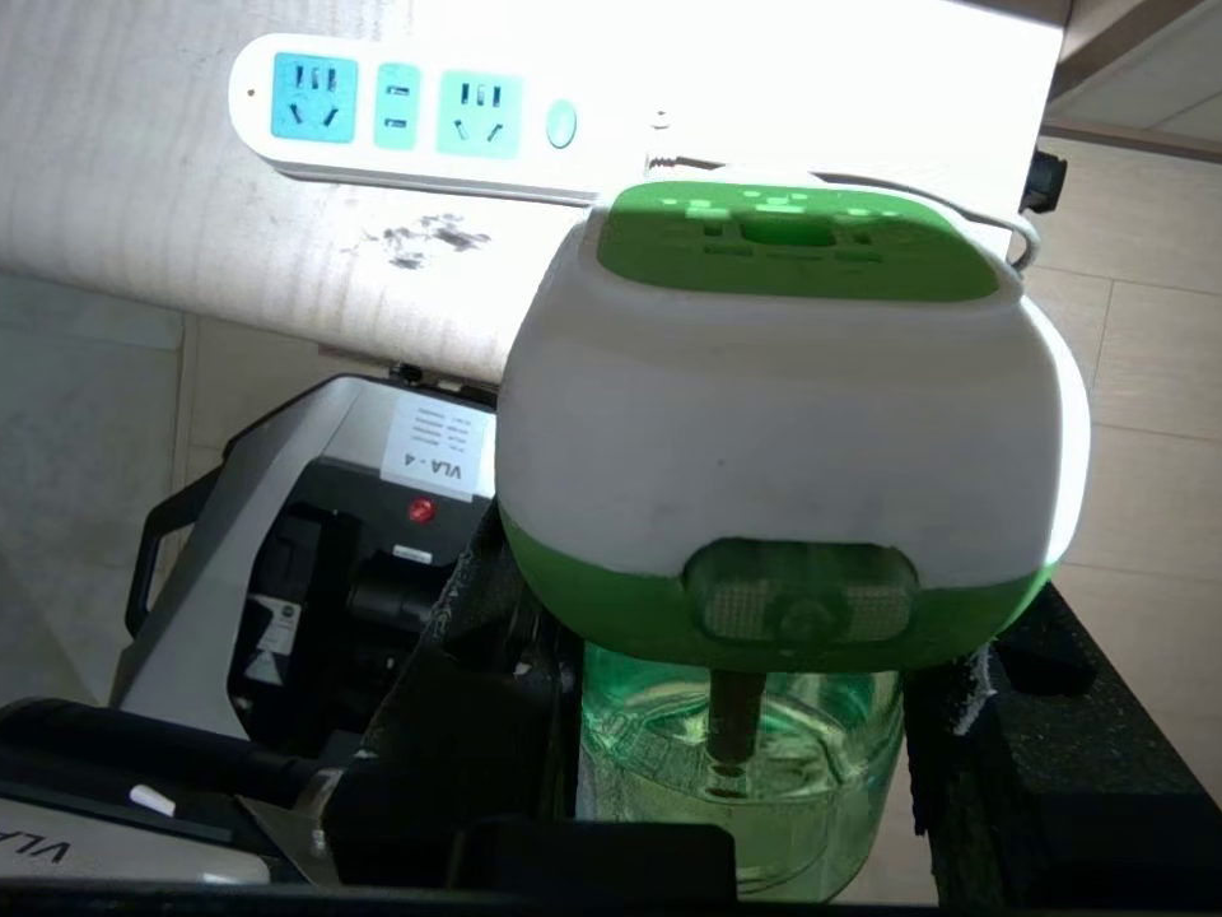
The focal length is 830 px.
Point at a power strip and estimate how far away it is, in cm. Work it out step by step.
Position in the image: (424, 119)
Endpoints: (229, 95), (651, 138)
Apparent size = √((651 - 229)² + (138 - 95)²) = 424 px
True size ≈ 17.8 cm
Distance = focal length × true size / apparent size = 830 × 17.8 / 424 = 34.8 cm
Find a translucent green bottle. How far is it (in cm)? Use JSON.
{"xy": [792, 791], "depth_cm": 9.1}
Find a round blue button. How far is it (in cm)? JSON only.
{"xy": [559, 119], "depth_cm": 34.6}
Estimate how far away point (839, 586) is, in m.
0.063
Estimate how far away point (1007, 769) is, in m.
0.072
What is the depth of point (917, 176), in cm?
35.9
